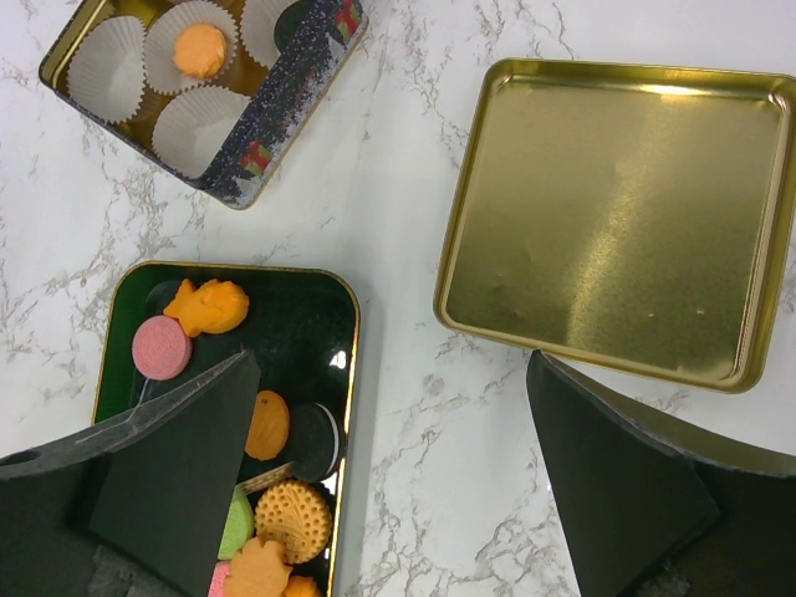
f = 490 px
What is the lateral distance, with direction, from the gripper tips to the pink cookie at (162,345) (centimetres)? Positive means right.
-15.9
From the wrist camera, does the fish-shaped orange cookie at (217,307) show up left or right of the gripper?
left
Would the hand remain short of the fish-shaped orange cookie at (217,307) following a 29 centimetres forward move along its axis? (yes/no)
No.
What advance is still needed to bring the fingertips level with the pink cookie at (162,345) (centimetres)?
11.3
